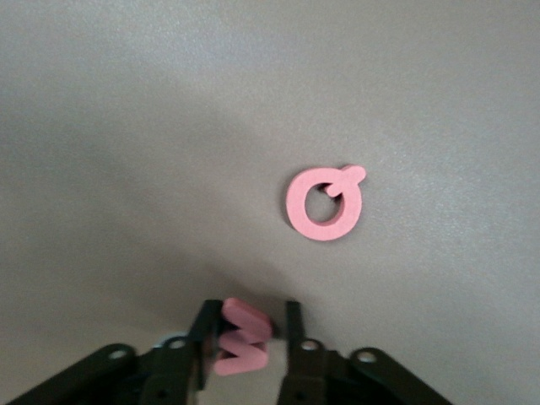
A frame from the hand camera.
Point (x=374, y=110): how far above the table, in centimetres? Roughly 0.0cm.
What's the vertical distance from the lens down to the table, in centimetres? Roughly 14.7cm.
